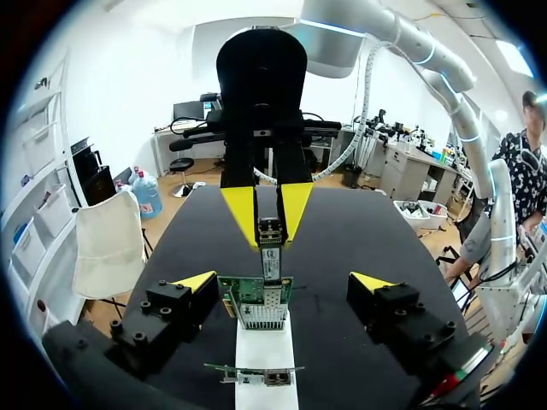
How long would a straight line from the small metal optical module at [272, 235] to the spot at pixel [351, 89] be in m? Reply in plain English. Approximately 3.08 metres.
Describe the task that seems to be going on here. A gripper seems to be inserting a small metal module into, or removing it from, a green circuit board.
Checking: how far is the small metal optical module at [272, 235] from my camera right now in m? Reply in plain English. Approximately 0.11 metres.
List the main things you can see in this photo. A robot gripper with yellow-tipped fingers, green circuit boards, a dark table, a white chair, shelves, large water bottles, a white robot arm and a person are in view.
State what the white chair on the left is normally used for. Sitting on
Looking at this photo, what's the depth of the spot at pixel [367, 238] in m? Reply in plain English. The camera is 0.41 metres from the spot at pixel [367, 238].
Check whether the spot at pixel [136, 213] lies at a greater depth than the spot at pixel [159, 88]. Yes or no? No.
